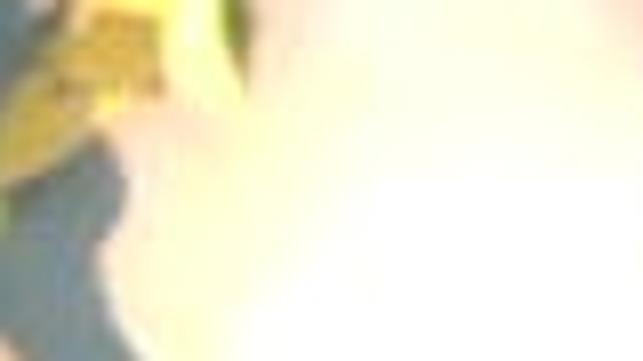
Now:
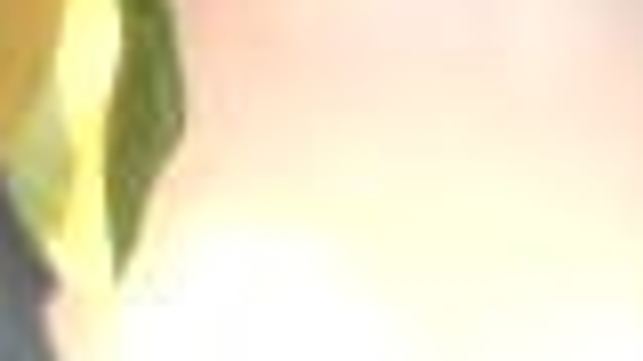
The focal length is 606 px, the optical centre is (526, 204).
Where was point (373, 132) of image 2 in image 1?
out of view
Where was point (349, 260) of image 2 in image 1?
[390, 67]
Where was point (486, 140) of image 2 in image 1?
out of view
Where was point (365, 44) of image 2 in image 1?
out of view
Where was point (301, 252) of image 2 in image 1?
[362, 68]
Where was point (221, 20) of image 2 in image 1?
out of view
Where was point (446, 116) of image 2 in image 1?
out of view
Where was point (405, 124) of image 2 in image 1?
out of view
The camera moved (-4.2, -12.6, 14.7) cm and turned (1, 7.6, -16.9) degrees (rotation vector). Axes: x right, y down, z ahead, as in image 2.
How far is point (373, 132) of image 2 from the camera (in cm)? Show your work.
In image 1: out of view, so can't triangulate
Depth by eye ≈ 21.2 cm
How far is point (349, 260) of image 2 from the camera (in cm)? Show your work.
In image 1: (390, 67)
Lens distortion: small
Without the rotation = (390, 67) rotated by (-1, -7.6, 16.9) degrees = (351, 27)
Disparity in y = 27 − 260 = -233 px
Pixels from centre = 27 − 204 = -177 px
Depth = (focal length × move down − pixels from centre × move ahead) / disparity = (606 × (-12.6) − (-177) × 14.7) / (-233) = (-7635.6 − (-2601.9)) / (-233) = -5033.7 / (-233) = 21.6 cm
